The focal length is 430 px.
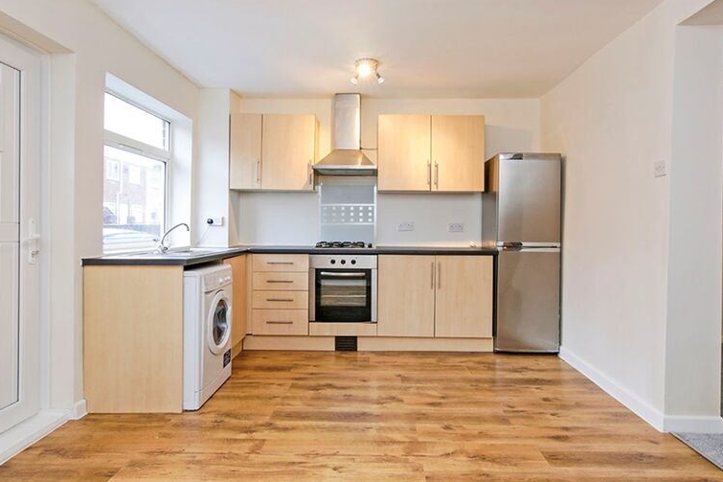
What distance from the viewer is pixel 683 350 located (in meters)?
2.39

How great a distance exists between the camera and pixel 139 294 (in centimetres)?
255

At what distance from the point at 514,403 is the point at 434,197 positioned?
88.6 inches

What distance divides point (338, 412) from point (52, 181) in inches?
82.8

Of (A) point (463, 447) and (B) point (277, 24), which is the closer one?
(A) point (463, 447)

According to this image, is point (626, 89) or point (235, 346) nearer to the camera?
point (626, 89)

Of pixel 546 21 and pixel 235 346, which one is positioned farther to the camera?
pixel 235 346

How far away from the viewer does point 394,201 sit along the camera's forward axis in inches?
174

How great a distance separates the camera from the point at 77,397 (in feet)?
8.14

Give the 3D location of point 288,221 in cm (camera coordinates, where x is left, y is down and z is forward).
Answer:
(76, -21, 444)

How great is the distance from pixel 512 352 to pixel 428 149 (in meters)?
2.00

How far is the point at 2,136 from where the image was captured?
210 centimetres

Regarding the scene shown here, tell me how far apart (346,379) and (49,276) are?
1993 mm

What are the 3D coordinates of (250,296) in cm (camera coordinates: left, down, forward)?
(101, 50, 389)

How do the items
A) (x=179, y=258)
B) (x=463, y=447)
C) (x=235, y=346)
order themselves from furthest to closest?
(x=235, y=346)
(x=179, y=258)
(x=463, y=447)

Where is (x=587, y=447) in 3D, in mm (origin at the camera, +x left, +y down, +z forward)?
(-1145, 1044, 2203)

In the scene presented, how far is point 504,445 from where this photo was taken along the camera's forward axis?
2212mm

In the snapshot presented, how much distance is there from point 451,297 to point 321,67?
2.29m

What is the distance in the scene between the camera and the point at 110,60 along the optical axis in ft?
8.85

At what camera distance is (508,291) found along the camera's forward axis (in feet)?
12.5

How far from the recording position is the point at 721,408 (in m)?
2.68

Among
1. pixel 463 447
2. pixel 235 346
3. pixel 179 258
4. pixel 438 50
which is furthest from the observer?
pixel 235 346

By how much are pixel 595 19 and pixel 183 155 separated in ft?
11.4
